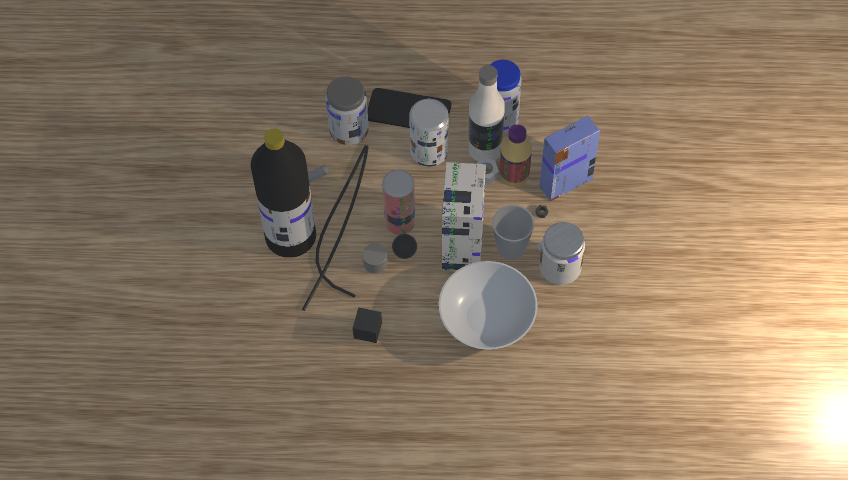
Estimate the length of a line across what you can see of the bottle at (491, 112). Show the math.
True span ≈ 5.7 cm
Endpoints: (469, 112), (503, 113)
Span in pixels = √((503 - 469)² + (113 - 112)²) = 34 px
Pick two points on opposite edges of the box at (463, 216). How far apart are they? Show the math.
True span ≈ 6.3 cm
Endpoints: (442, 215), (482, 217)
Span in pixels = √((482 - 442)² + (217 - 215)²) = 40 px
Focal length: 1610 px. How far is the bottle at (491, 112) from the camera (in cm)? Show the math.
Distance from the camera = focal length · true span / span in pixels = 1610 · 5.7 / 34 = 269.9 cm
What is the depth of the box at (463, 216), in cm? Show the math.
Distance from the camera = focal length · true span / span in pixels = 1610 · 6.3 / 40 = 253.6 cm
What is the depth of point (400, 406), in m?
2.597
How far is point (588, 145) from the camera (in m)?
2.684
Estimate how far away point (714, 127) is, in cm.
284.9
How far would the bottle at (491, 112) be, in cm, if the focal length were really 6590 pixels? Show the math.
Distance from the camera = focal length · true span / span in pixels = 6590 · 5.7 / 34 = 1104.8 cm
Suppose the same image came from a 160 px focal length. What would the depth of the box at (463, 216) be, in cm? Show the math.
Distance from the camera = focal length · true span / span in pixels = 160 · 6.3 / 40 = 25.2 cm
